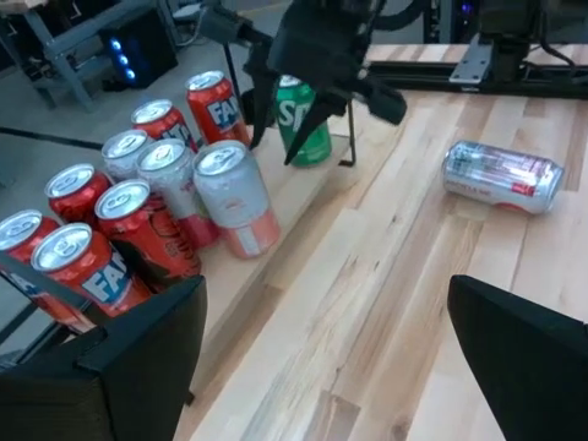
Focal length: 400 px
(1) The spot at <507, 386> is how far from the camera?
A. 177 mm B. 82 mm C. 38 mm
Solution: B
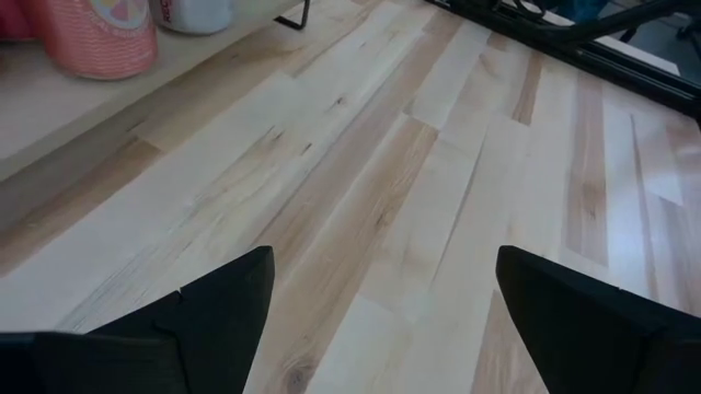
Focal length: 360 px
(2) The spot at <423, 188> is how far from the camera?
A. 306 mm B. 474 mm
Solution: A
